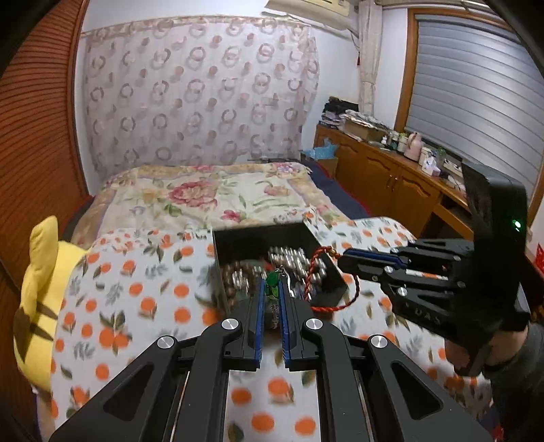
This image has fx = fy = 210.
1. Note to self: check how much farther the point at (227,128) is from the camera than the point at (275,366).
About 1629 mm.
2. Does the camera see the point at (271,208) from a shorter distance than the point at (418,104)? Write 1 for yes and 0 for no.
1
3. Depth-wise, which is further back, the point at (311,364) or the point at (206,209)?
The point at (206,209).
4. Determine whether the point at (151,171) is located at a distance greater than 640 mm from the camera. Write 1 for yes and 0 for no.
1
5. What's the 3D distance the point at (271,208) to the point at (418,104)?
About 1760 mm.
